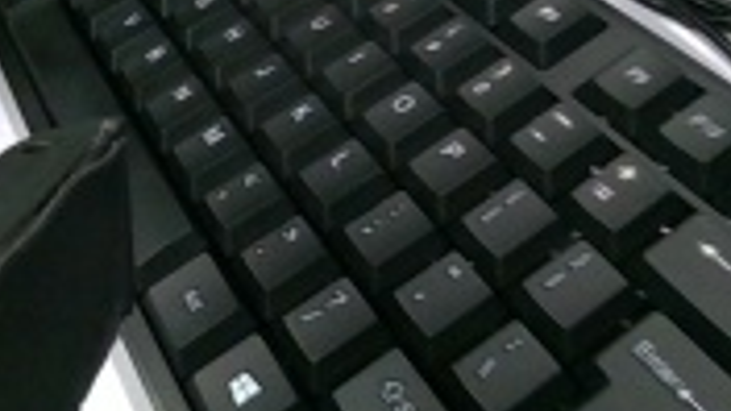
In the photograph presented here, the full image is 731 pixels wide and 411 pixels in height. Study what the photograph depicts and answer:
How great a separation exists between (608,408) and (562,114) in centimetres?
6.2

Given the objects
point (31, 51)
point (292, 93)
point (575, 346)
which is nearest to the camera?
point (575, 346)

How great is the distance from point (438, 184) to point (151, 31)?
0.328 feet

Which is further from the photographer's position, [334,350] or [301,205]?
[301,205]

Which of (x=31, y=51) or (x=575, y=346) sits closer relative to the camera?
(x=575, y=346)

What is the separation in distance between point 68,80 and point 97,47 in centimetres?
1.4

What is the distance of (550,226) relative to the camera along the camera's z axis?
0.168m

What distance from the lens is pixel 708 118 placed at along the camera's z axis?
0.564 feet

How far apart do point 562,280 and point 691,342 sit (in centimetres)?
2.4

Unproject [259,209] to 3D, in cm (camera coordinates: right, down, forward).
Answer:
(-2.2, 0.1, 19.0)

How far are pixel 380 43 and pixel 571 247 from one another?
3.06 inches

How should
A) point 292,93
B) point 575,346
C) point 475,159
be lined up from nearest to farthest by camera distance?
point 575,346 → point 475,159 → point 292,93

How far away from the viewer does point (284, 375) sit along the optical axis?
6.61 inches

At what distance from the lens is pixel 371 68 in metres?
0.205

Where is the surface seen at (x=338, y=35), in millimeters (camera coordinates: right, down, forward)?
(-6, -41, 215)

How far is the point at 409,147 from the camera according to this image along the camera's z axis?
0.626ft

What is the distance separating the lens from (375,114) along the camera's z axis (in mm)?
196

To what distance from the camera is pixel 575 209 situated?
170mm

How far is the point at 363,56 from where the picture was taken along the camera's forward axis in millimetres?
209

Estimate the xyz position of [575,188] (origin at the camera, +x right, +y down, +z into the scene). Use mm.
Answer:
(40, -3, 171)

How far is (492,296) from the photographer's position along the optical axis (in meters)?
0.164

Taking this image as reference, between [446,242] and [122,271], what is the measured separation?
0.092 m

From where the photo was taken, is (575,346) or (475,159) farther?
(475,159)
